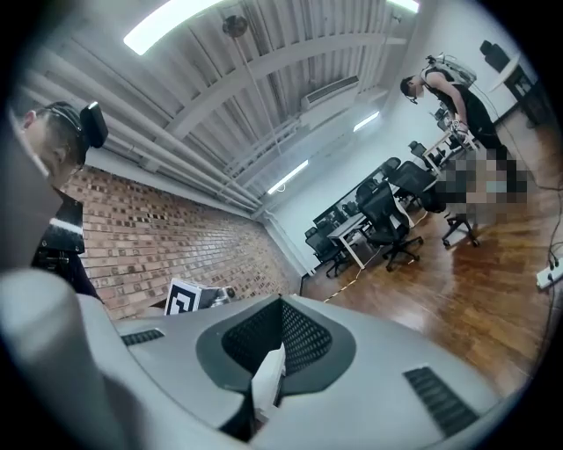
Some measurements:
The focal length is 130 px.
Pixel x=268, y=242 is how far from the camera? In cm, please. 365.5
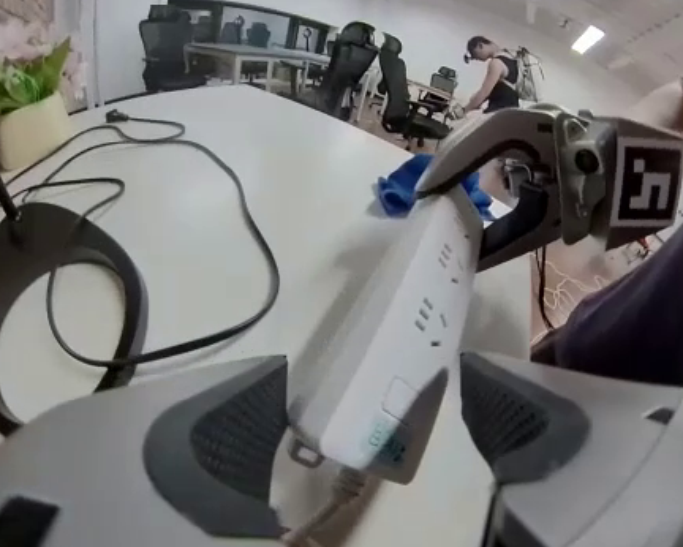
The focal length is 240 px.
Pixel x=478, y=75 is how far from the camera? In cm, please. 289.6
